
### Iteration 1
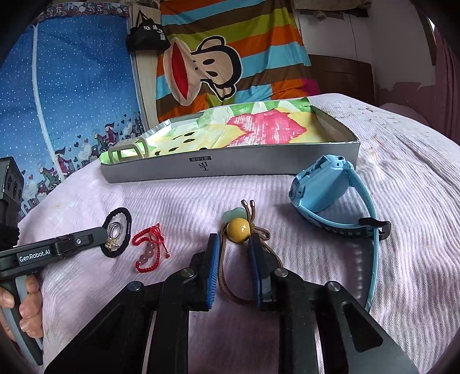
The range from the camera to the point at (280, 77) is 110.9 cm.
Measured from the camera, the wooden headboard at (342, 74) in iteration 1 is 105.2 cm away.

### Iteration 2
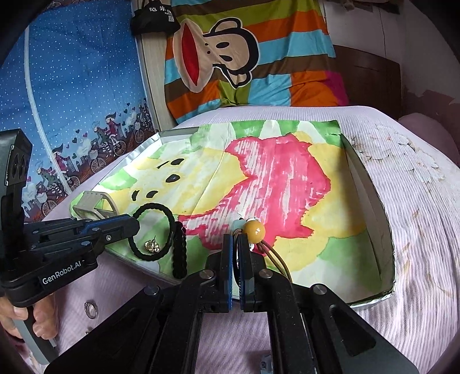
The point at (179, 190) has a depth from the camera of 22.5 cm.
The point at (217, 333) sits 9.9 cm from the camera.
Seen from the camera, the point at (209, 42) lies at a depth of 96.8 cm.

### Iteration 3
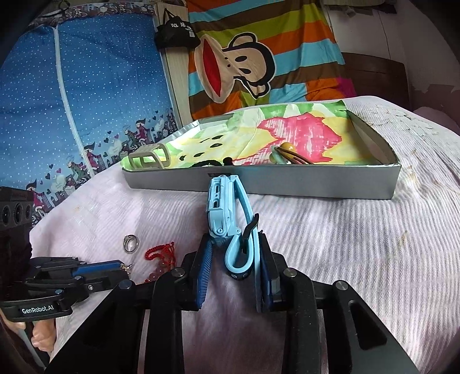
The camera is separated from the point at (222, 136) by 34.1 cm.

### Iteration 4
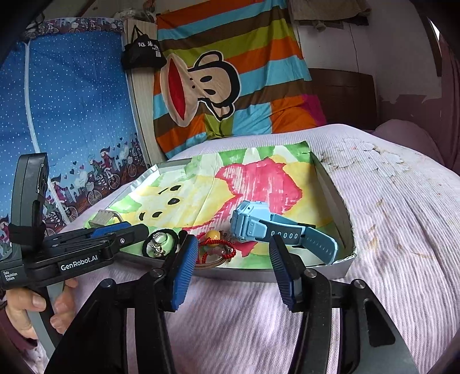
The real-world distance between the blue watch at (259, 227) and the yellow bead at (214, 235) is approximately 4.8 cm.
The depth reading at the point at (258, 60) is 112.1 cm.
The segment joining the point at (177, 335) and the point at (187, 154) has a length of 43.3 cm.
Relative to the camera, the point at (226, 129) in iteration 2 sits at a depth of 28.7 cm.
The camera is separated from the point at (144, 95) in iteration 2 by 98.2 cm.
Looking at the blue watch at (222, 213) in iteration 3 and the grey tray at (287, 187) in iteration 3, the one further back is the grey tray.
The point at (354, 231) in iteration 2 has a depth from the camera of 13.4 cm.
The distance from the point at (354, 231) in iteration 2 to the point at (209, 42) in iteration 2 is 147.8 cm.
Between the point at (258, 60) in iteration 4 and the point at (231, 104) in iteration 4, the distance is 46.0 cm.
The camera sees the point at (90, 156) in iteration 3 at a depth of 67.3 cm.
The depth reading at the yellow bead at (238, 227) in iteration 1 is 12.1 cm.
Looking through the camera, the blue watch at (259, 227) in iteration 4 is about 15.3 cm away.
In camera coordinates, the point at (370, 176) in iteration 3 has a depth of 10.5 cm.
